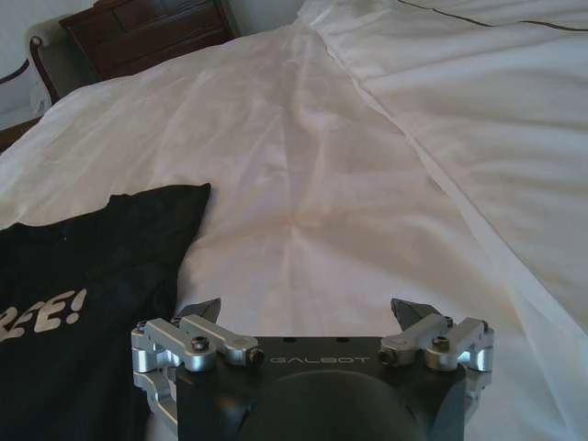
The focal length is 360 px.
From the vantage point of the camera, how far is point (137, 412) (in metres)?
0.283

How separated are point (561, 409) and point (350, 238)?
0.202 meters

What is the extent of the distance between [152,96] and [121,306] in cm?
80.7

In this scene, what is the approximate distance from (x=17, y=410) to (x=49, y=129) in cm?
103.3

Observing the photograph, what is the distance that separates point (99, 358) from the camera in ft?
1.087

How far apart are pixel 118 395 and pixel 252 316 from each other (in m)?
0.127

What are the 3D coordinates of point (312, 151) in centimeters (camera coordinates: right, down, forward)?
(3.3, -10.6, 52.7)

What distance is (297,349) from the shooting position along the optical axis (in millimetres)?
136

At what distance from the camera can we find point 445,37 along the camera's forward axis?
48.0 cm

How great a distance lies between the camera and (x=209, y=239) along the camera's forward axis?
44.2cm

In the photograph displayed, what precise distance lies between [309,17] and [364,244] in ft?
3.424

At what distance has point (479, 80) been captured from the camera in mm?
386

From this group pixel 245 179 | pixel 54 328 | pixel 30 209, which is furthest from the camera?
pixel 30 209

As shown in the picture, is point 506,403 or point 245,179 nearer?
point 506,403

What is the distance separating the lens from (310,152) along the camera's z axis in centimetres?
52.6

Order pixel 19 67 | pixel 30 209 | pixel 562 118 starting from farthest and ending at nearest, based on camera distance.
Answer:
pixel 19 67 > pixel 30 209 > pixel 562 118

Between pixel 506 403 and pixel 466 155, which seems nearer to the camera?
pixel 506 403

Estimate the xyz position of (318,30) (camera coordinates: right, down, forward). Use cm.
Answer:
(7.7, -52.3, 96.9)

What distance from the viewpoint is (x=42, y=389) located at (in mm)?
320

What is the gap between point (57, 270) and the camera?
1.623 ft

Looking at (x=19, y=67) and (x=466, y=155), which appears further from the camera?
(x=19, y=67)

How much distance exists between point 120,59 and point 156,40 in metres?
0.325

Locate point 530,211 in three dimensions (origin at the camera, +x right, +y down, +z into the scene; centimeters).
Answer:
(17.0, -0.8, 25.2)
